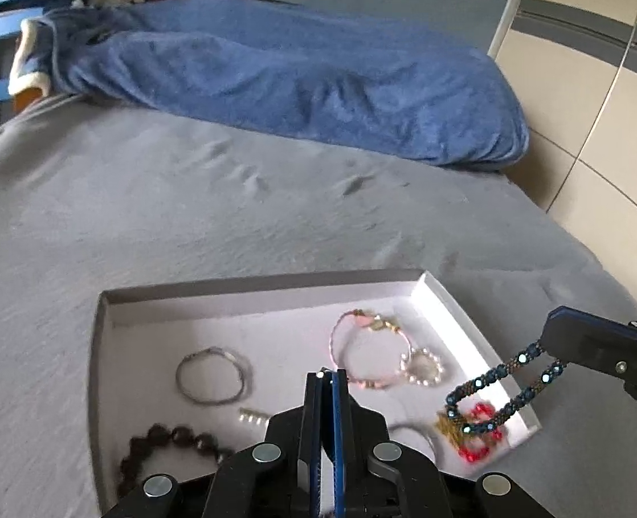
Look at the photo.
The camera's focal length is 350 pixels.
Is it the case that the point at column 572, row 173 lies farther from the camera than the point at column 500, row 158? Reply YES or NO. YES
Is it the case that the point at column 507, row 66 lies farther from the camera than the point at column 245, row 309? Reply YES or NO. YES
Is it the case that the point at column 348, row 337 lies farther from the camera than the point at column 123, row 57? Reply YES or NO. NO
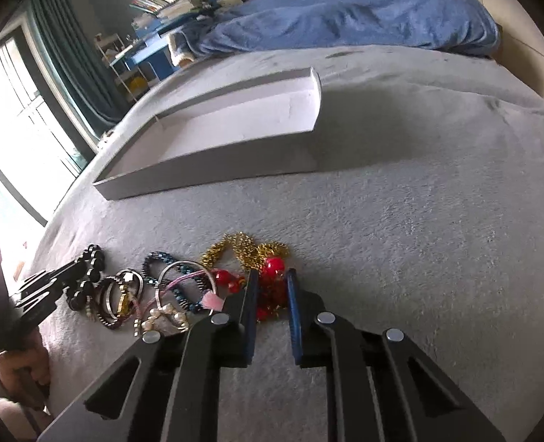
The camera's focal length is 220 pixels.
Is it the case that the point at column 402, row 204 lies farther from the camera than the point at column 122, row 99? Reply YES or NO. NO
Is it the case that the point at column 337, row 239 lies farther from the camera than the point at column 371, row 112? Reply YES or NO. NO
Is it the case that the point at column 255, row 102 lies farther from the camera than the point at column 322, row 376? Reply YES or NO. YES
